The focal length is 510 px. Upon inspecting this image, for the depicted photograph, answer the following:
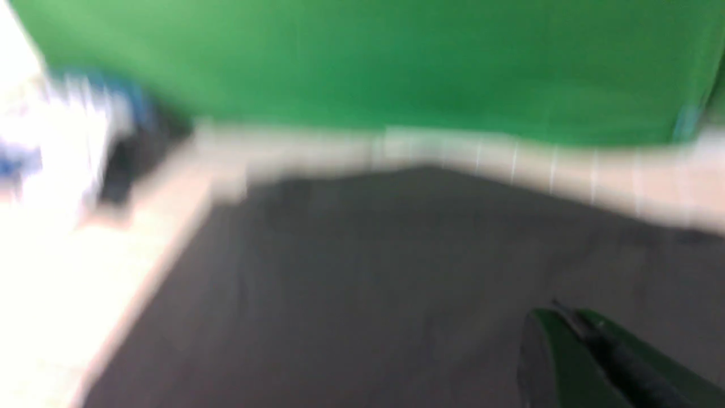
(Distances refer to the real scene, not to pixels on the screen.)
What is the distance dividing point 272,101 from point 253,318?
36.4 centimetres

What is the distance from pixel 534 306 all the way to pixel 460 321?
74 mm

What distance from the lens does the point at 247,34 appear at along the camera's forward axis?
2.282ft

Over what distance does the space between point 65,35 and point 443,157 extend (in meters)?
0.61

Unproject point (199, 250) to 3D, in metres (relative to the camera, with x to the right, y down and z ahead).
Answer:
(-0.210, 0.045, 0.624)

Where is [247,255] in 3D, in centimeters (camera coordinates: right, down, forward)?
(-14.8, 5.0, 60.8)

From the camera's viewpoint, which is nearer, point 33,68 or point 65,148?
point 65,148

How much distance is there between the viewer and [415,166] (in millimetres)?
681

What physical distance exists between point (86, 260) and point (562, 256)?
0.56m

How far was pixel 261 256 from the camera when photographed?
1.979 feet

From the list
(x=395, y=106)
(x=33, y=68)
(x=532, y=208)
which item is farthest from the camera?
(x=33, y=68)

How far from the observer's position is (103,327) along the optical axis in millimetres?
561

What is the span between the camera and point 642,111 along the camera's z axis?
631 mm

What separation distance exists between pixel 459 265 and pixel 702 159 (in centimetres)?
33.4

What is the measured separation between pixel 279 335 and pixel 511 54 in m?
0.42

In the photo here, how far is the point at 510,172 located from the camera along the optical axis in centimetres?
65.4

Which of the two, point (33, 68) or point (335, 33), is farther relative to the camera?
point (33, 68)

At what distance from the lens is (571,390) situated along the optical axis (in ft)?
0.27

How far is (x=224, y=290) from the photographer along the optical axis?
0.57 m

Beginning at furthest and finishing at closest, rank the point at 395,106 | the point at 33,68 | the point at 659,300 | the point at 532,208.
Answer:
1. the point at 33,68
2. the point at 395,106
3. the point at 532,208
4. the point at 659,300

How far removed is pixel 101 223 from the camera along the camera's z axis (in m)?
0.69

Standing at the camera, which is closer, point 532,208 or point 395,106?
point 532,208

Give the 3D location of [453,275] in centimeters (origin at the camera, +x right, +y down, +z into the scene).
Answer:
(8.5, 6.6, 54.8)
